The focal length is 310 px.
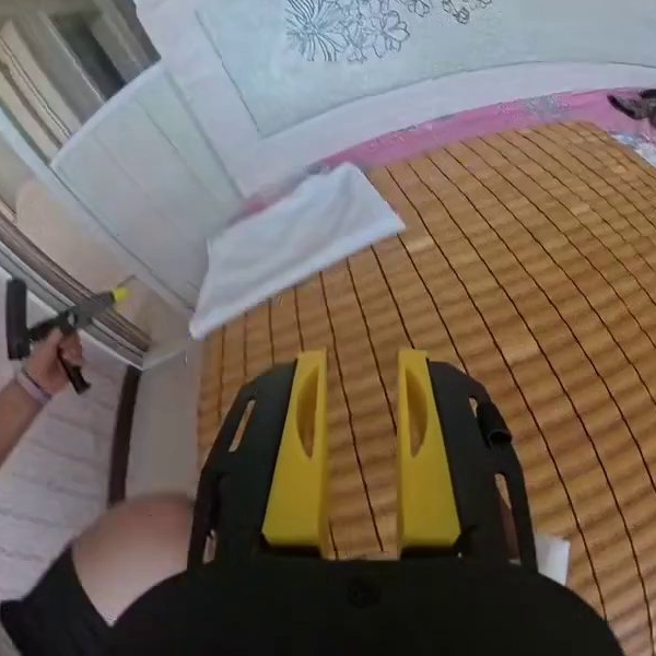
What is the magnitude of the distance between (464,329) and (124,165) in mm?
960

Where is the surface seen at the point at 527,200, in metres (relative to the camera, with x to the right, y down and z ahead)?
(0.283, -0.192, 0.368)

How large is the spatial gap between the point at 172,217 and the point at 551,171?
0.956 m

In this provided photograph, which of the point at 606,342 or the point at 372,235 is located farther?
the point at 372,235

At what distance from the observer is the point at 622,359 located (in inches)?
8.24

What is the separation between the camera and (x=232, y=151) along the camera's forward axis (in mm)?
623

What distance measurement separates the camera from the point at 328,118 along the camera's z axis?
597 mm

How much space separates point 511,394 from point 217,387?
348 mm

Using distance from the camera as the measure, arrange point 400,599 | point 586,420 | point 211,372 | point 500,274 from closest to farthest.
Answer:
point 400,599 → point 586,420 → point 500,274 → point 211,372

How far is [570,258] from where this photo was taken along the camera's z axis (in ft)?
0.958

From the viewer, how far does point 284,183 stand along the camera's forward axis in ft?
2.185

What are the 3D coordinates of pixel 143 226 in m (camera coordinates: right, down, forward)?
(-0.576, -0.319, 0.852)

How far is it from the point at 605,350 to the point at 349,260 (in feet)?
1.090

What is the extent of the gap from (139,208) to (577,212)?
105.0 cm

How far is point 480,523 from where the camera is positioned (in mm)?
53

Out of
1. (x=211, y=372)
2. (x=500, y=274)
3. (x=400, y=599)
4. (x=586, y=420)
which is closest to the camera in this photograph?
(x=400, y=599)

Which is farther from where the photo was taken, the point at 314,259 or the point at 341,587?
the point at 314,259

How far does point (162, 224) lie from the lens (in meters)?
0.861

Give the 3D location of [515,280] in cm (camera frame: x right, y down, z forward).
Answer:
(21.0, -5.8, 30.6)

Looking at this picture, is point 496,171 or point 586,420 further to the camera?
point 496,171

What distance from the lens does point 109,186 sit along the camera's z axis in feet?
2.458

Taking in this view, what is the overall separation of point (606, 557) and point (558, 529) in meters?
0.052

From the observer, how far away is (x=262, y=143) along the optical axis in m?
0.620
